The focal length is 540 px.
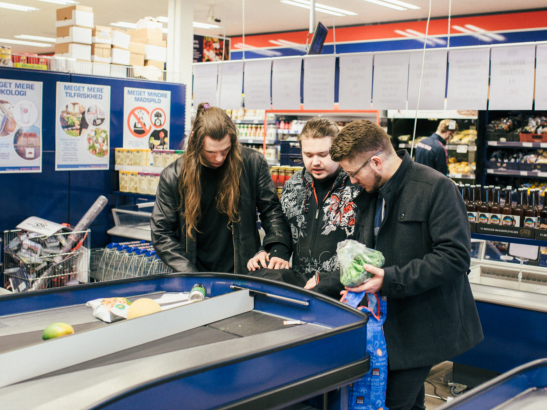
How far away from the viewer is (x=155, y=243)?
8.94 feet

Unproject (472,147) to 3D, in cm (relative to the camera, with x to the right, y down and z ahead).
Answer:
(300, -86, 803)

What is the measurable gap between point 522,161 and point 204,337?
22.8 feet

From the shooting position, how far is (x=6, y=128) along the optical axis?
183 inches

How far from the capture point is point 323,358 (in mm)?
1656

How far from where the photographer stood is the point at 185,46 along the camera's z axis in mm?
7683

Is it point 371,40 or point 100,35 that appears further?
point 371,40

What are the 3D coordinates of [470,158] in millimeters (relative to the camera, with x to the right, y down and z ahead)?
(2993, -706, 8108)

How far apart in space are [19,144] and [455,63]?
12.2 feet

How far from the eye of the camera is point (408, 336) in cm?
200

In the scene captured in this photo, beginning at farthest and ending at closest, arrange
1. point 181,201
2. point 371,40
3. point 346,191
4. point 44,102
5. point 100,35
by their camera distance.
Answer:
point 371,40
point 100,35
point 44,102
point 181,201
point 346,191

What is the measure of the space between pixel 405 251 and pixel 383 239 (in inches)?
3.8

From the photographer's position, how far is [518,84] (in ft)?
12.6

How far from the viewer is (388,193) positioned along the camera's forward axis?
2002 mm

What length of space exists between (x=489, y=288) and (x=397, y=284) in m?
1.91

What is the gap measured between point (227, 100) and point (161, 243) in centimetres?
324

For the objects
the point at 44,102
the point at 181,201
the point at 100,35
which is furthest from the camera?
the point at 100,35

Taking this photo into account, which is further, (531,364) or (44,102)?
(44,102)

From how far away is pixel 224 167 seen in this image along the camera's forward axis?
2774 mm

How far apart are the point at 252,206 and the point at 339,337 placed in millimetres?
1322

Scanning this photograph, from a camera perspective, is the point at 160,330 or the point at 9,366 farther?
the point at 160,330

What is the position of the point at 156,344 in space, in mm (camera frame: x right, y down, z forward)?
(-386, 461, 1780)

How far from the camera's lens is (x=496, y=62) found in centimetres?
389
